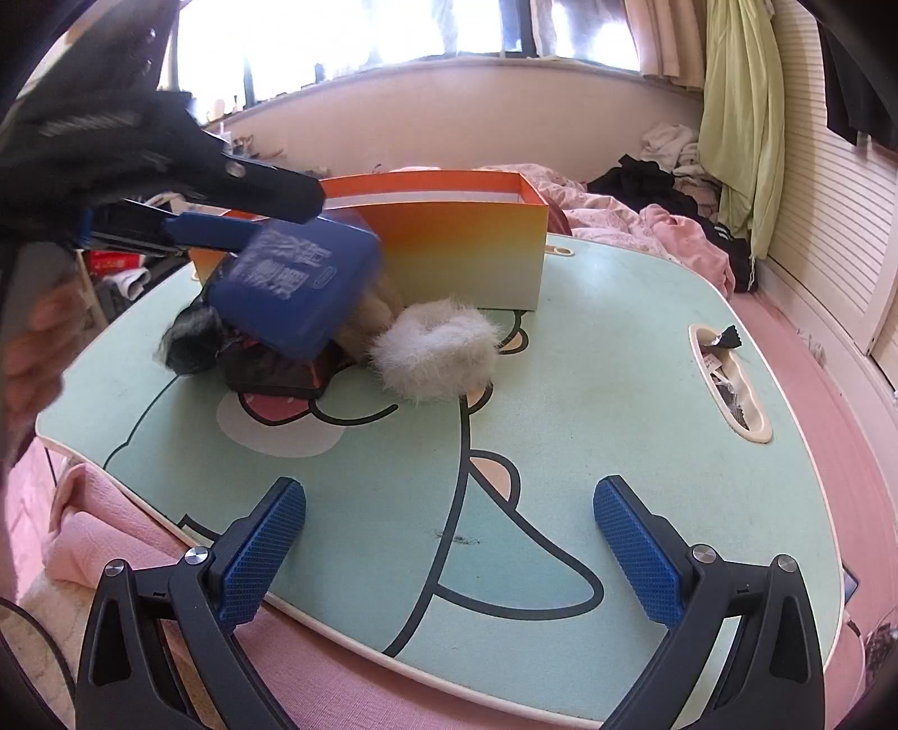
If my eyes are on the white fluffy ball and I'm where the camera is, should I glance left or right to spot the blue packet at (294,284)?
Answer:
left
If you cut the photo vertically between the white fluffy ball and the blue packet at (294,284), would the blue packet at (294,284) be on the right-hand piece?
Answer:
no
